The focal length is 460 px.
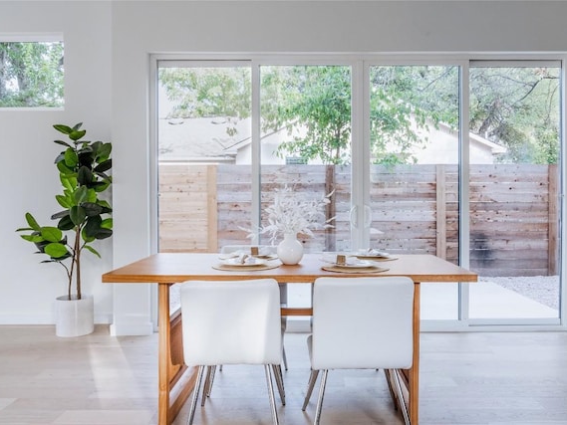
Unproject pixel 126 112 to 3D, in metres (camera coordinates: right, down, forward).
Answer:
(-1.30, -0.82, 3.75)

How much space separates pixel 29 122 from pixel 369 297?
11.5 ft

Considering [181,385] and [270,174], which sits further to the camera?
[270,174]

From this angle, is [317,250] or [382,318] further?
[317,250]

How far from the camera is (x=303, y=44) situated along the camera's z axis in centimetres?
374

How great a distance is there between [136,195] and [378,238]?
6.83ft

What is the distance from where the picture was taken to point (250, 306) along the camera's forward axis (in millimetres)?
2037

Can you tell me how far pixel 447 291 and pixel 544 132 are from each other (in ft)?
5.19

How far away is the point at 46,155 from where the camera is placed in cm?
405

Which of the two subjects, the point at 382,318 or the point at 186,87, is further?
the point at 186,87

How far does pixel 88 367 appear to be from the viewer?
9.92ft

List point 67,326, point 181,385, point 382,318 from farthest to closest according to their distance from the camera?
point 67,326 > point 181,385 > point 382,318

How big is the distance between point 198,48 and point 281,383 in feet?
8.84

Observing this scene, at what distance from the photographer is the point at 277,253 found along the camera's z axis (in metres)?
2.54

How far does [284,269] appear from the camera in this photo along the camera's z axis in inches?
93.1

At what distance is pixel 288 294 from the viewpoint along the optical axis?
3.93 m

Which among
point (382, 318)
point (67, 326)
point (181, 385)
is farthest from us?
point (67, 326)

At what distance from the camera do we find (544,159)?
12.9 ft

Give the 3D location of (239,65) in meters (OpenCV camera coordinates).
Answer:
(-0.37, -1.26, 3.88)

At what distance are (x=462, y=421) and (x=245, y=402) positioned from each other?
114 cm

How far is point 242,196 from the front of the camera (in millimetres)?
3919

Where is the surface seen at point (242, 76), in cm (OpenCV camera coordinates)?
(-35, -117, 390)

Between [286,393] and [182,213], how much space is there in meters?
1.88
